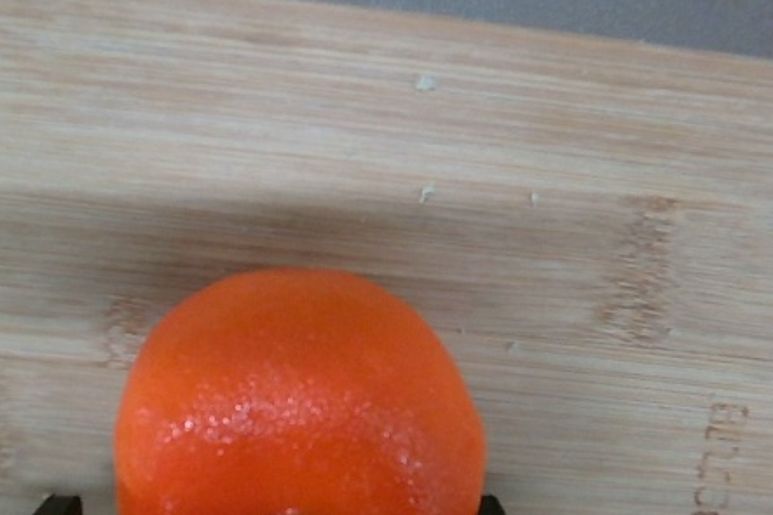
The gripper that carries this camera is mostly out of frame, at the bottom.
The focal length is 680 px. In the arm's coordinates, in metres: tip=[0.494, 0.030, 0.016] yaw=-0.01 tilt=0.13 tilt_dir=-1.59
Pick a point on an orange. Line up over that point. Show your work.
Orange: pixel (300, 437)
Where the gripper would land: (273, 513)
Gap right in the picture ≈ 0.009 m
Gap up in the picture ≈ 0.043 m
Picture right, in the arm's axes = (cos(yaw), sin(yaw)) = (cos(-0.01), sin(-0.01)) = (1.000, -0.010)
Picture up, in the arm's axes = (-sin(yaw), cos(yaw)) = (0.010, 1.000)
Move = gap right × picture right + gap up × picture up = 0.009 × (1.000, -0.010) + 0.043 × (0.010, 1.000) = (0.009, 0.043) m
Goal = tip + move = (0.494, 0.030) + (0.009, 0.043) = (0.503, 0.073) m
Length of the move = √(0.009² + 0.043²) = 0.044 m
Lined up before the move (within 0.02 m)? 0.044 ≥ 0.02, so no
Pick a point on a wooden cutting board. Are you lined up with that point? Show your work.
Wooden cutting board: pixel (622, 224)
Where the gripper would land: (273, 513)
Gap right in the picture ≈ 0.085 m
Gap up in the picture ≈ 0.067 m
Picture right, in the arm's axes = (cos(yaw), sin(yaw)) = (cos(-0.01), sin(-0.01)) = (1.000, -0.010)
Picture up, in the arm's axes = (-sin(yaw), cos(yaw)) = (0.010, 1.000)
Move = gap right × picture right + gap up × picture up = 0.085 × (1.000, -0.010) + 0.067 × (0.010, 1.000) = (0.086, 0.066) m
Goal = tip + move = (0.494, 0.030) + (0.086, 0.066) = (0.580, 0.096) m
Length of the move = √(0.086² + 0.066²) = 0.108 m
Lined up (within 0.02 m)? 0.108 ≥ 0.02, so no
